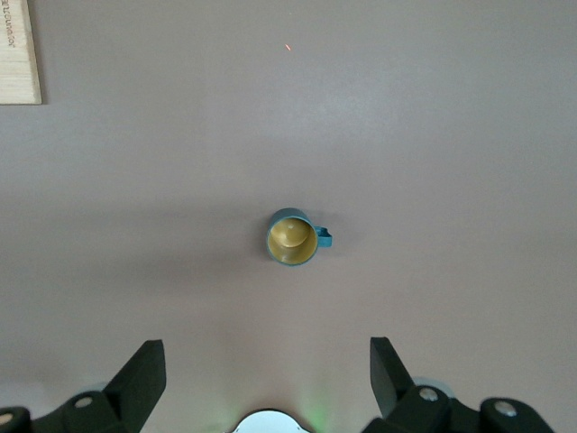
camera to the spot at pixel (420, 284) distance pls
Use a full sentence.
Answer:
Relative to the camera, the spot at pixel (420, 284) sits at a depth of 0.665 metres.
camera to the spot at pixel (129, 157) distance pls
Use a full sentence.
Answer:
Relative to the camera, the spot at pixel (129, 157) sits at a depth of 0.607 metres.
camera to the spot at pixel (472, 197) distance pls
Use a full sentence.
Answer:
Relative to the camera, the spot at pixel (472, 197) sits at a depth of 0.635 metres.
camera to the spot at pixel (478, 223) distance pls
Use a full sentence.
Answer:
Relative to the camera, the spot at pixel (478, 223) sits at a depth of 0.645 metres.
camera to the spot at pixel (545, 304) distance pls
Use a full sentence.
Answer:
Relative to the camera, the spot at pixel (545, 304) sits at a depth of 0.679 metres.
camera to the spot at pixel (538, 244) distance pls
Use a full sentence.
Answer:
Relative to the camera, the spot at pixel (538, 244) sits at a depth of 0.655 metres.
Range to the spot at pixel (499, 319)? Use a full sentence.
Answer:
Relative to the camera, the spot at pixel (499, 319) sits at a depth of 0.683 metres.
Roughly how far is the spot at pixel (499, 319) from the spot at pixel (545, 304) in the actual scene? Use a full sentence.
Answer:
The actual distance between the spot at pixel (499, 319) and the spot at pixel (545, 304) is close to 0.094 metres.
